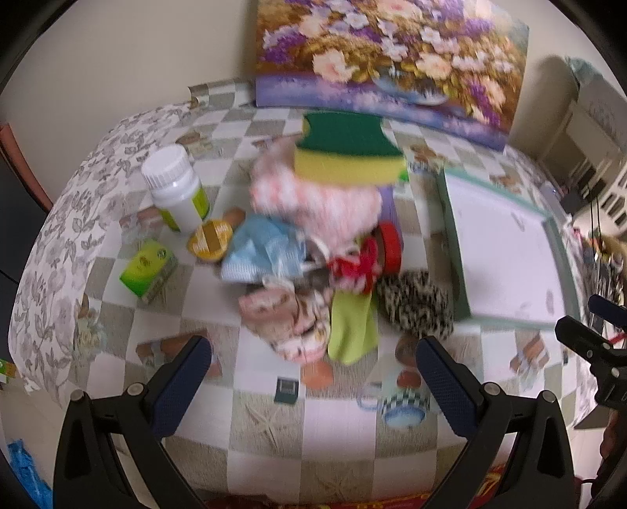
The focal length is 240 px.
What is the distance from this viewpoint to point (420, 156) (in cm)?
35.3

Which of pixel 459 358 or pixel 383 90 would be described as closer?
pixel 459 358

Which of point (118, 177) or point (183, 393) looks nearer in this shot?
point (183, 393)

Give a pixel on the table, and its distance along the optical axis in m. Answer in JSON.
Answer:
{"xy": [118, 165], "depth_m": 0.339}

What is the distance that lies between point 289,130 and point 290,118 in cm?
5.1

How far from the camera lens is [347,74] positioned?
1.145 ft

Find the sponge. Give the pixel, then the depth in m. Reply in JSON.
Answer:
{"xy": [349, 152], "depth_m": 0.141}

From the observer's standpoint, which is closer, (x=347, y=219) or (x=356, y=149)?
(x=356, y=149)

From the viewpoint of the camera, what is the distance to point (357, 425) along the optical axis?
182 millimetres

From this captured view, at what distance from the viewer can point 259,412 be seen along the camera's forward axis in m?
0.184

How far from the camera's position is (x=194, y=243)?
24.2 centimetres

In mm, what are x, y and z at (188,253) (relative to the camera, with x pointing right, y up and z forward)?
(-144, 18, 253)

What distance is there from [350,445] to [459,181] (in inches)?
15.15

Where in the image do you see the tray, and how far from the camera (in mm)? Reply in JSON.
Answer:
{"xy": [455, 251], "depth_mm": 247}

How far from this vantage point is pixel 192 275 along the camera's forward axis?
240mm

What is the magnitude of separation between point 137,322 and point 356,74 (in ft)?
1.756

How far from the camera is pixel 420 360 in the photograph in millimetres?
99

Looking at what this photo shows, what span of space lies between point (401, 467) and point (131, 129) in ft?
2.674

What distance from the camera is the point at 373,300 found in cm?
23.4

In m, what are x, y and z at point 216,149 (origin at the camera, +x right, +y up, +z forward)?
(-0.159, 0.198, 0.342)
